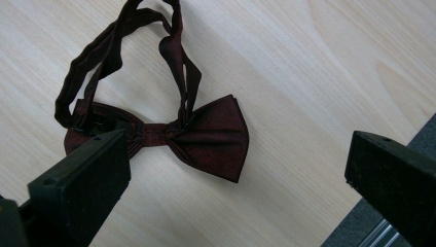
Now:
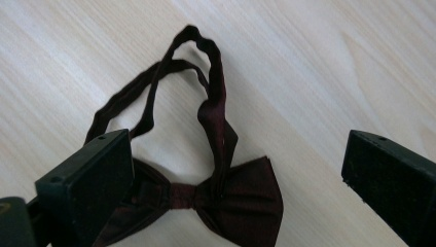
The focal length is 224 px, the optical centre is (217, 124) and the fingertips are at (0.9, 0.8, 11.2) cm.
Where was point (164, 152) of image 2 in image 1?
[138, 100]
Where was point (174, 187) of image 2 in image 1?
[147, 126]
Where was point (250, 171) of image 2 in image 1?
[216, 108]
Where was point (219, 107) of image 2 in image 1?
[175, 37]
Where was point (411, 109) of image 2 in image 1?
[366, 46]
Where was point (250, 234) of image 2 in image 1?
[218, 161]
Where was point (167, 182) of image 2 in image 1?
[140, 122]
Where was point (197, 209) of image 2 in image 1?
[169, 142]
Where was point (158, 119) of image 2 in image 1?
[131, 69]
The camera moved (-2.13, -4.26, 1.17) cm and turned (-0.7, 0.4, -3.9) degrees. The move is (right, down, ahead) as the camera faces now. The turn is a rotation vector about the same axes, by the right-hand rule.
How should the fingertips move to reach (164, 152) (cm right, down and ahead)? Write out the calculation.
Match in image 1: (138, 100)
Lens distortion: small
Corrected for the turn = (138, 100) rotated by (0.7, -0.4, 3.9) degrees = (138, 92)
Shift in y = 92 - 152 = -60 px
Pixels from centre = 92 - 124 = -32 px
Depth = (focal length · move down - pixels from centre · move ahead) / shift = (224 · (-4.26) - (-32) · 1.17) / (-60) = (-954.24 - (-37.44)) / (-60) = -916.8 / (-60) = 15.3 cm
Right of the camera = (x - centre x) · depth / focal length = (164 - 217) · 15.3 / 224 = -3.6 cm
Down from the camera = (y - centre y) · depth / focal length = (152 - 124) · 15.3 / 224 = 1.9 cm
Offset = (right, down, depth) - fingertips = (-3.6, 1.9, 15.3) - (0.9, 0.8, 11.2) = (-4.5, 1.1, 4.1) cm
Between the fingers? no
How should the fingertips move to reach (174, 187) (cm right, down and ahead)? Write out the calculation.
Match in image 1: (147, 126)
Lens distortion: small
Corrected for the turn = (147, 126) rotated by (0.7, -0.4, 3.9) degrees = (145, 118)
Shift in y = 118 - 187 = -69 px
Pixels from centre = 118 - 124 = -6 px
Depth = (focal length · move down - pixels from centre · move ahead) / shift = (224 · (-4.26) - (-6) · 1.17) / (-69) = (-954.24 - (-7.02)) / (-69) = -947.22 / (-69) = 13.7 cm
Right of the camera = (x - centre x) · depth / focal length = (174 - 217) · 13.7 / 224 = -2.6 cm
Down from the camera = (y - centre y) · depth / focal length = (187 - 124) · 13.7 / 224 = 3.9 cm
Offset = (right, down, depth) - fingertips = (-2.6, 3.9, 13.7) - (0.9, 0.8, 11.2) = (-3.5, 3.1, 2.5) cm
Between the fingers? no
